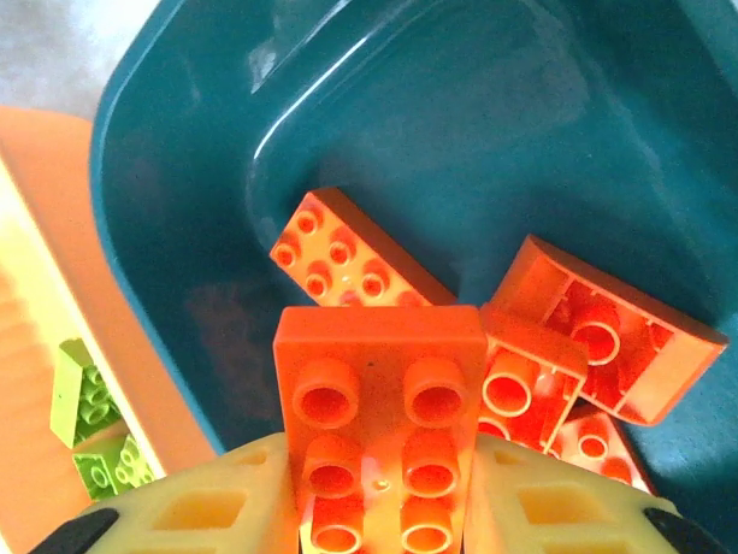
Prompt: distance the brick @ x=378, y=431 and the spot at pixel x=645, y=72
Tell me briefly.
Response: Estimated: 10.7 centimeters.

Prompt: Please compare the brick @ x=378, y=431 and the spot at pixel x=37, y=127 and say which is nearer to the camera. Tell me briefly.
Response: The brick @ x=378, y=431.

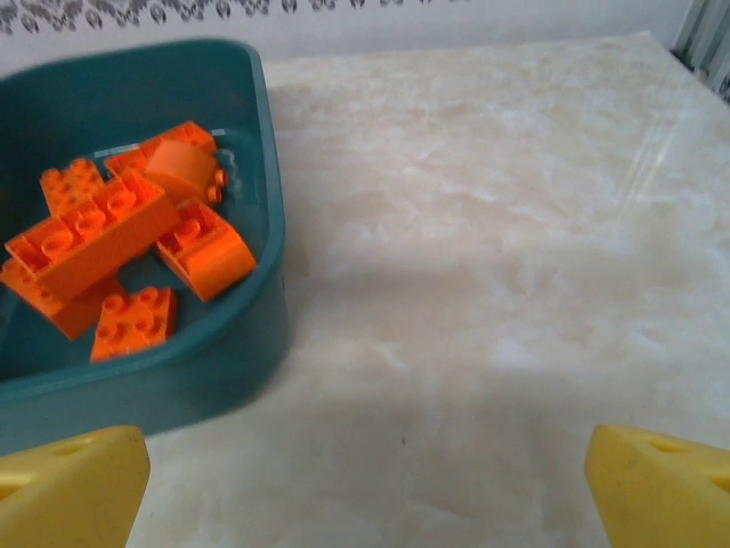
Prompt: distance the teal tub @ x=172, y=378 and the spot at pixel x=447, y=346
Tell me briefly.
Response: Estimated: 11.2 centimeters.

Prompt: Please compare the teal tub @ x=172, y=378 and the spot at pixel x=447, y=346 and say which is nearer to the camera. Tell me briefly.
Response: The teal tub @ x=172, y=378.

